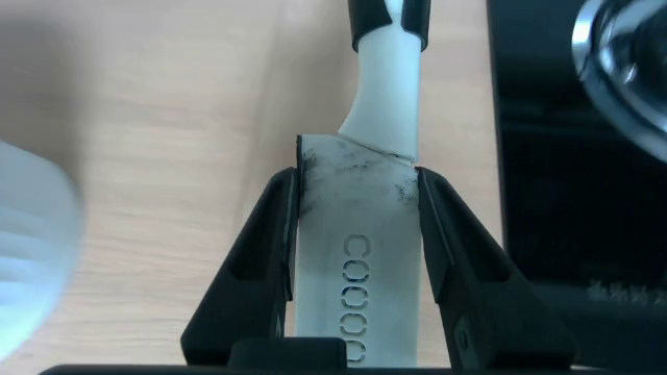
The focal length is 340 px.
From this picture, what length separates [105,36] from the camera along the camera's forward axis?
1.053 ft

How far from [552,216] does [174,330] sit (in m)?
0.291

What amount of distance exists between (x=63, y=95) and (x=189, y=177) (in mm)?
151

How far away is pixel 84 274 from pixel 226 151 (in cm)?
14.0

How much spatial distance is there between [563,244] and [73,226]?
359mm

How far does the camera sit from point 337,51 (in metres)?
0.306

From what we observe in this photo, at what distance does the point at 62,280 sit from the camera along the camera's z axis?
0.235 meters

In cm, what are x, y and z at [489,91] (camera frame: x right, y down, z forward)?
(14.0, -8.6, 30.1)

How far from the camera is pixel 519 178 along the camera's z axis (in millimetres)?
266

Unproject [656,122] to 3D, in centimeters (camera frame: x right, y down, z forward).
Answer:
(25.9, -5.3, 27.0)

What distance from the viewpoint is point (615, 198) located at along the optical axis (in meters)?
0.258

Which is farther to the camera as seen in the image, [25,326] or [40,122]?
[40,122]

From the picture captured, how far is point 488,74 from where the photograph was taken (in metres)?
0.306

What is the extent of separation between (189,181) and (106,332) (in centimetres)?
12.4

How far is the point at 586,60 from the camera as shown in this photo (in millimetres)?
297

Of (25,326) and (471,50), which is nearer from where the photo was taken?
(25,326)

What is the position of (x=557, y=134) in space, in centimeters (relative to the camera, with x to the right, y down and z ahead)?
(18.4, -4.4, 27.6)

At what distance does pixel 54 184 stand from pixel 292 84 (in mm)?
200

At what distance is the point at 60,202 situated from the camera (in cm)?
24.6

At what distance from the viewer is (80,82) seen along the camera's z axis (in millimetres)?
311
